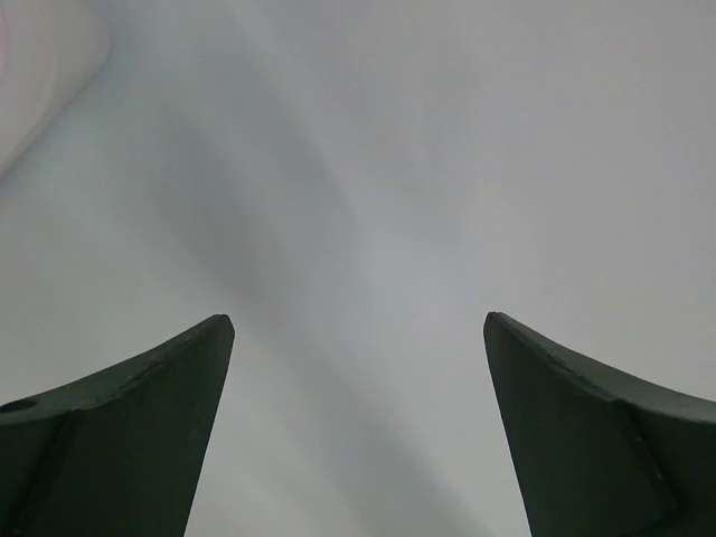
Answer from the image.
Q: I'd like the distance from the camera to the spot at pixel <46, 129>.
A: 24.0 cm
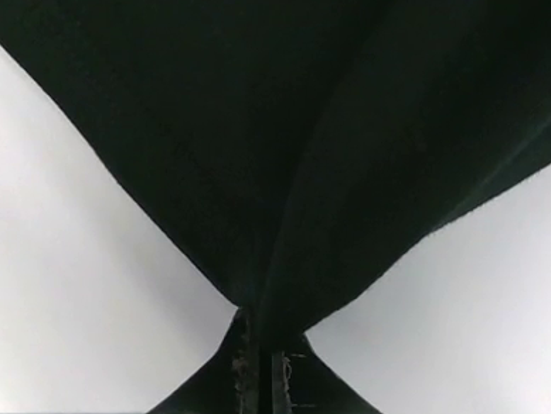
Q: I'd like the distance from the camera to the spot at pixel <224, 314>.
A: 15.9 cm
